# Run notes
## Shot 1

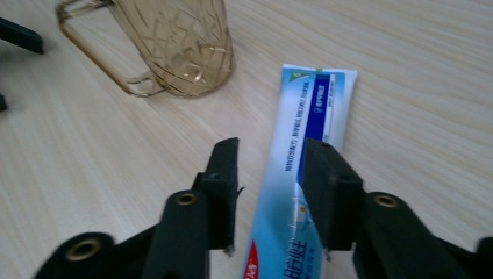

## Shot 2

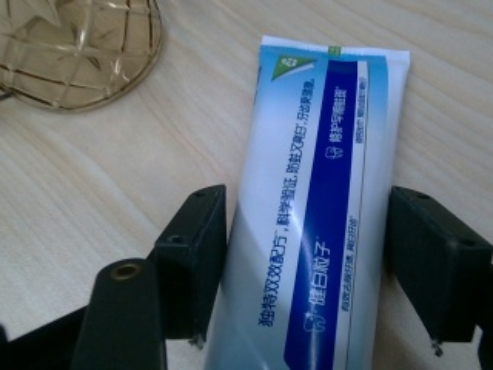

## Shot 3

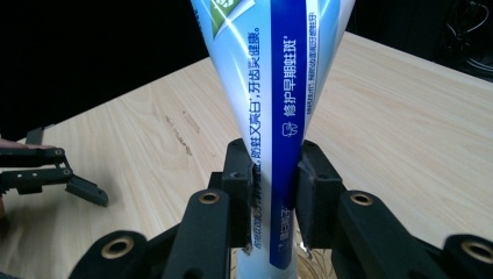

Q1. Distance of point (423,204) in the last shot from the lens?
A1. 8.2 inches

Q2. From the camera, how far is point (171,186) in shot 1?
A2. 6.9 inches

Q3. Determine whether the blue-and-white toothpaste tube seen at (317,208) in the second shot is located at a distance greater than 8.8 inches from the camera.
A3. no

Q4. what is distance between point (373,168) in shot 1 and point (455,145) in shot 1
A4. 2.2 inches

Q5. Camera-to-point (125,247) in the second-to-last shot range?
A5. 4.7 inches

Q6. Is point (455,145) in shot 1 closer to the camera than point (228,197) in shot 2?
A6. no

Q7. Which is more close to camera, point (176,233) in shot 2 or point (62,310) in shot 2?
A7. point (176,233) in shot 2

